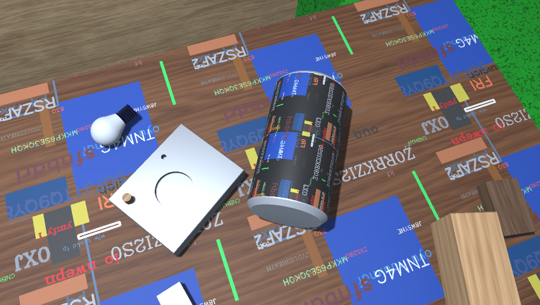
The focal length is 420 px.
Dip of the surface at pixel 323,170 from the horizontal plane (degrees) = 38
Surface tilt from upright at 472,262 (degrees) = 90
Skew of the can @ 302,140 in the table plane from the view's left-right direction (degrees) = 78
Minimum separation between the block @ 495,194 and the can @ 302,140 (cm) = 13.8
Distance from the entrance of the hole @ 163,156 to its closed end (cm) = 0.6
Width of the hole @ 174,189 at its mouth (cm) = 3.3
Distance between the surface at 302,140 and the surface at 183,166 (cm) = 11.0
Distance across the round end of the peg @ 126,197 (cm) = 0.7
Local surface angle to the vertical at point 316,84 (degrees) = 87
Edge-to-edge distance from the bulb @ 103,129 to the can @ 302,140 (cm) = 12.1
